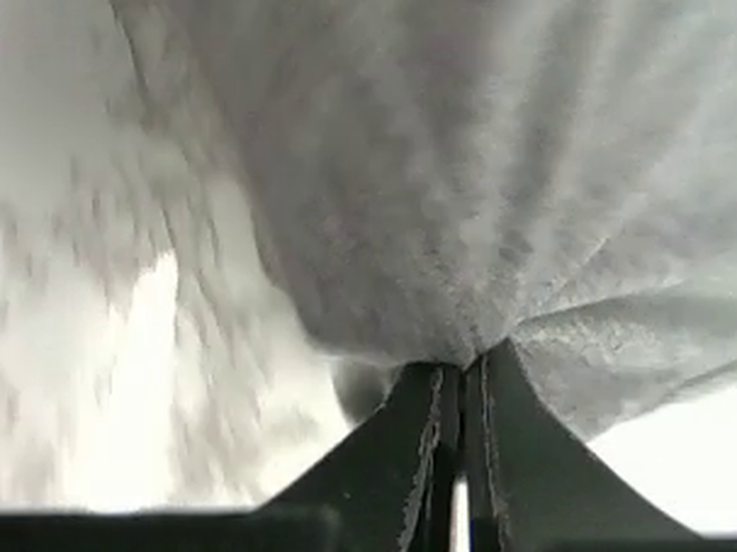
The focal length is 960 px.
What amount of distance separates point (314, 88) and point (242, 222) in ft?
0.099

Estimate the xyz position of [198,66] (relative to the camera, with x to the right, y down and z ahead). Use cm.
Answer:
(-3.1, -3.9, 17.9)

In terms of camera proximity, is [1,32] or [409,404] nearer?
[409,404]

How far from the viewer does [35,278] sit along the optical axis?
0.178 m

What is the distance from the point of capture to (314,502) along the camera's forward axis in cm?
8.3

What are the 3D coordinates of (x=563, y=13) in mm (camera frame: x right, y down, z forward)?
(42, -57, 200)

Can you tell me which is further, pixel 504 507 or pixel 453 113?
pixel 453 113

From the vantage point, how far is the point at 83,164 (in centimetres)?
17.5

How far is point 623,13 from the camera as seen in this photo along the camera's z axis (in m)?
0.210

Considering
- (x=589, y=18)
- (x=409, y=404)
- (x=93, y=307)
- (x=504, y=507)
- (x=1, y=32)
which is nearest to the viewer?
(x=504, y=507)

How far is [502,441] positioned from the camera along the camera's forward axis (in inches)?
3.74

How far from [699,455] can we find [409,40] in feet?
0.530

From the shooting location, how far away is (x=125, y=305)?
18.6cm

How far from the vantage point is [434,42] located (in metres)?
0.188

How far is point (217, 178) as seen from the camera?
0.187 m

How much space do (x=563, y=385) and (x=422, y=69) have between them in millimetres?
89

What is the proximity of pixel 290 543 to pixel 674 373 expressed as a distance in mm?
235

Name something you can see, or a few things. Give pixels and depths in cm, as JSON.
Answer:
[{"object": "grey cloth", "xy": [655, 35], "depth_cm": 21.7}]
